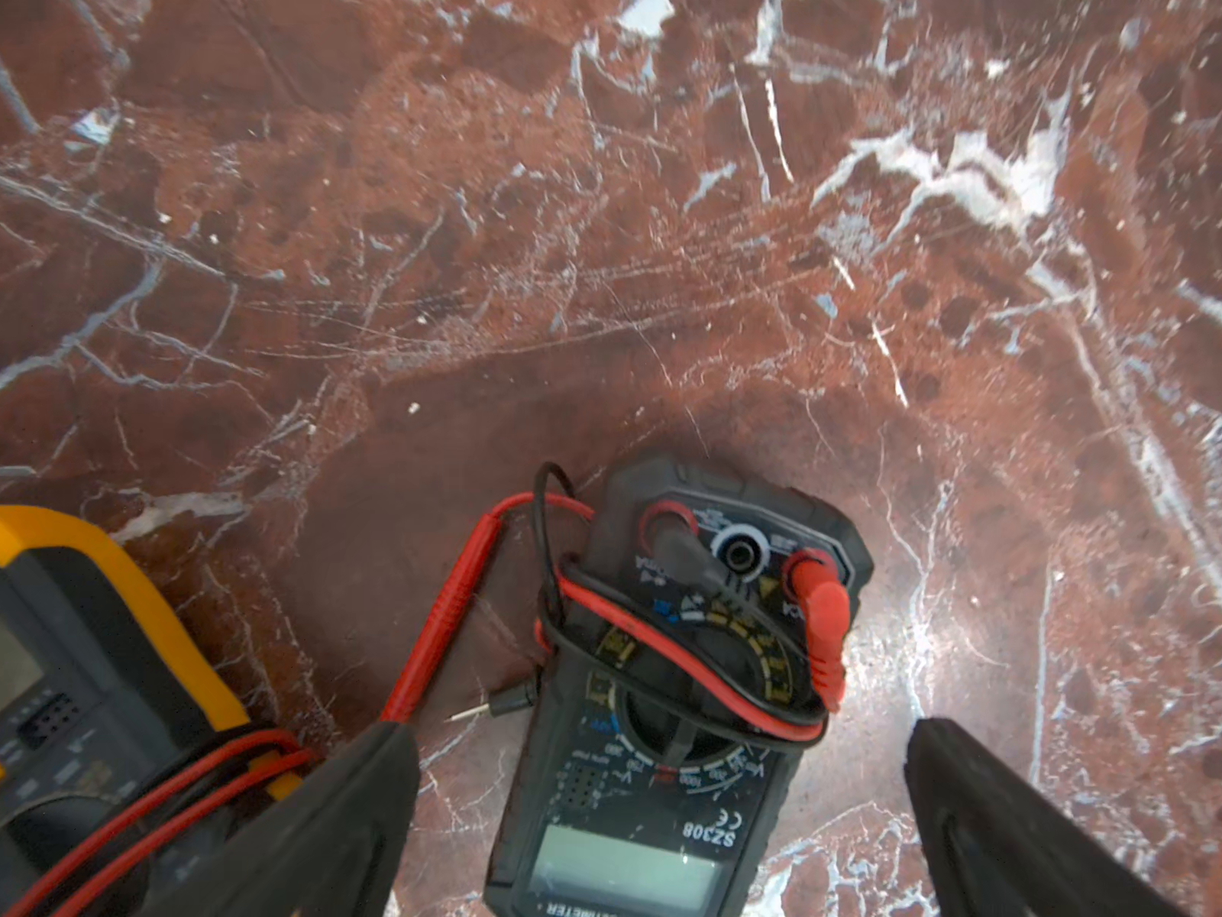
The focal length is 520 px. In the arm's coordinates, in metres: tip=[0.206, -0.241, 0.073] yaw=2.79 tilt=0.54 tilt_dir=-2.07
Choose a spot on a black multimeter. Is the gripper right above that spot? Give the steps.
Black multimeter: at (629, 794)
Going straight down, the gripper lands at: (654, 705)
Gap right in the image ≈ -0.006 m
Gap up in the image ≈ -0.024 m
Image right, in the arm's axes = (cos(yaw), sin(yaw)) = (cos(2.79), sin(2.79)) = (-0.939, 0.344)
Image up, in the arm's axes = (-sin(yaw), cos(yaw)) = (-0.344, -0.939)
Move = gap right × image right + gap up × image up = -0.006 × (-0.939, 0.344) + (-0.024) × (-0.344, -0.939) = (0.014, 0.020) m
Target = tip + move = (0.206, -0.241) + (0.014, 0.020) = (0.220, -0.221) m
Distance to move = √(0.014² + 0.020²) = 0.024 m
Lined up (within 0.02 m)? 0.024 ≥ 0.02, so no
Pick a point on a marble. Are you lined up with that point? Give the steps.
Marble: at (724, 238)
Going straight down, the gripper lands at: (654, 705)
Gap right in the image ≈ 0.026 m
Gap up in the image ≈ 0.120 m
Image right, in the arm's axes = (cos(yaw), sin(yaw)) = (cos(2.79), sin(2.79)) = (-0.939, 0.344)
Image up, in the arm's axes = (-sin(yaw), cos(yaw)) = (-0.344, -0.939)
Move = gap right × image right + gap up × image up = 0.026 × (-0.939, 0.344) + 0.120 × (-0.344, -0.939) = (-0.066, -0.104) m
Target = tip + move = (0.206, -0.241) + (-0.066, -0.104) = (0.140, -0.345) m
Distance to move = √((-0.066)² + (-0.104)²) = 0.123 m
Lined up (within 0.02 m)? 0.123 ≥ 0.02, so no
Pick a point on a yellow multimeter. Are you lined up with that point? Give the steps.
Yellow multimeter: at (50, 675)
Going straight down, the gripper lands at: (654, 705)
Gap right in the image ≈ -0.138 m
Gap up in the image ≈ 0.006 m
Image right, in the arm's axes = (cos(yaw), sin(yaw)) = (cos(2.79), sin(2.79)) = (-0.939, 0.344)
Image up, in the arm's axes = (-sin(yaw), cos(yaw)) = (-0.344, -0.939)
Move = gap right × image right + gap up × image up = -0.138 × (-0.939, 0.344) + 0.006 × (-0.344, -0.939) = (0.128, -0.053) m
Target = tip + move = (0.206, -0.241) + (0.128, -0.053) = (0.334, -0.294) m
Distance to move = √(0.128² + (-0.053)²) = 0.139 m
Lined up (within 0.02 m)? 0.139 ≥ 0.02, so no
